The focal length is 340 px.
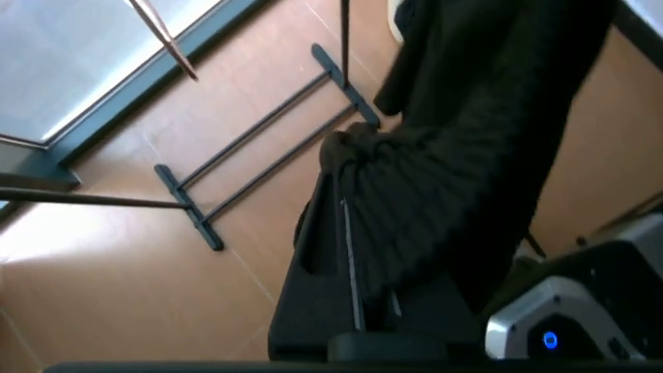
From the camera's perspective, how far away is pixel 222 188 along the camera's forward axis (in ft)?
4.08

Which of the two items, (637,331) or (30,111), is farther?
(30,111)

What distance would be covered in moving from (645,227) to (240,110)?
117.9cm

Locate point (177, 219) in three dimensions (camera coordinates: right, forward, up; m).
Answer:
(-0.553, 1.240, -0.115)

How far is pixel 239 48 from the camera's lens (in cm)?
130.3

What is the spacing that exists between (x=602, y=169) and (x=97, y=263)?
72.89 inches

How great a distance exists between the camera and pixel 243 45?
130.4 centimetres

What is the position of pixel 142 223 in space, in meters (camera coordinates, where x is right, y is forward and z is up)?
(-0.687, 1.246, -0.131)

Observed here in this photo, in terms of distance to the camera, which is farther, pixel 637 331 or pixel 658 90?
pixel 658 90

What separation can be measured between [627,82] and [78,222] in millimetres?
2085

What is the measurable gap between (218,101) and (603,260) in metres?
1.23

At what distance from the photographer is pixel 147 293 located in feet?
4.00

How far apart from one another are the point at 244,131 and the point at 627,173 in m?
1.37

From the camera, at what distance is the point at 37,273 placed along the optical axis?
125.0 cm

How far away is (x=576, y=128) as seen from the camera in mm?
1194

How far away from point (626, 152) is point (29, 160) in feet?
6.78

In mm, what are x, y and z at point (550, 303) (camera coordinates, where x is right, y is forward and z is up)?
(254, 382, -132)

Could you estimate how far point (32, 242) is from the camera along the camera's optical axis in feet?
4.15

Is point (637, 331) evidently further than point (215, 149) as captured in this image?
No

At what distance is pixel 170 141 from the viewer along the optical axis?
4.186 feet

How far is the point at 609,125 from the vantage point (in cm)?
119.1
